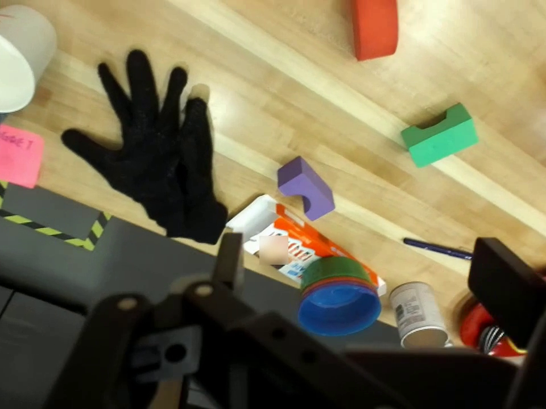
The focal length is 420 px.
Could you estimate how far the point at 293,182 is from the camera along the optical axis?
0.514 meters

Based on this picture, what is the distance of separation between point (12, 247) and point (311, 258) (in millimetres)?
2028

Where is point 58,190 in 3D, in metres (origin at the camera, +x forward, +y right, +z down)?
(0.568, -0.288, -0.019)

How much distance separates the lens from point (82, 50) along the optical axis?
17.42 inches

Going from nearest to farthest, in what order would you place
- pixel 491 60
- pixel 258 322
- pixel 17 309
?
pixel 258 322
pixel 491 60
pixel 17 309

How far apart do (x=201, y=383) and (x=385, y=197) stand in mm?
509

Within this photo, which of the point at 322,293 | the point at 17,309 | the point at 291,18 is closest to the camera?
the point at 291,18

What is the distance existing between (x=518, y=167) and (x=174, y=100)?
450 millimetres

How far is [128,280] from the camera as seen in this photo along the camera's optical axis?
2315mm

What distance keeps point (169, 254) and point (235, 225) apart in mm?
1679

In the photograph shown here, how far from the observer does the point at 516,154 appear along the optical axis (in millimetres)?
536

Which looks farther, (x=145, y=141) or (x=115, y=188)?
(x=115, y=188)

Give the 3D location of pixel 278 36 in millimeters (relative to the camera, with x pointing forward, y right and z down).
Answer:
(435, 6, -175)

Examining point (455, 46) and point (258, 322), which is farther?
point (455, 46)

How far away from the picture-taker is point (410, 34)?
17.06 inches

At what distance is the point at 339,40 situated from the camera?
438mm

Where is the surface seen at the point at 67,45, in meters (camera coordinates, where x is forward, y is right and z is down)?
(0.440, -0.213, -0.166)

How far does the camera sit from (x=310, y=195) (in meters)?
0.528

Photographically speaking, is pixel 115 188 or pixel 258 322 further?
pixel 115 188

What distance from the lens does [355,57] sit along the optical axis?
44.9 cm

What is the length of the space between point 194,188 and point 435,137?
28.9cm

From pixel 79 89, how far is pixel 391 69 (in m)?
0.348

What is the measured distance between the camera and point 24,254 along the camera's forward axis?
214.5 cm
